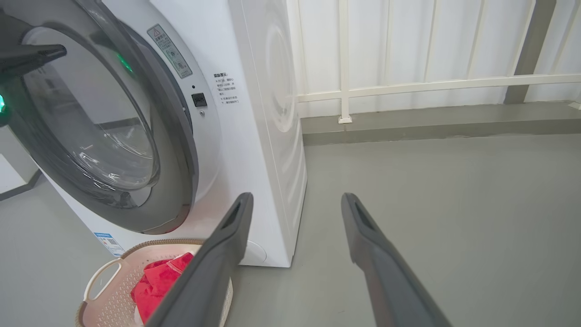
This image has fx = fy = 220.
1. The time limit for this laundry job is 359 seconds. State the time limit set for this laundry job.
359 seconds
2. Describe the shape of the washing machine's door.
The washing machine's door is round.
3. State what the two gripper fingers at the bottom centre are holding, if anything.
Nothing
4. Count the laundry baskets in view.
One
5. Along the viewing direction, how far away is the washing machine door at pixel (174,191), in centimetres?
40.6
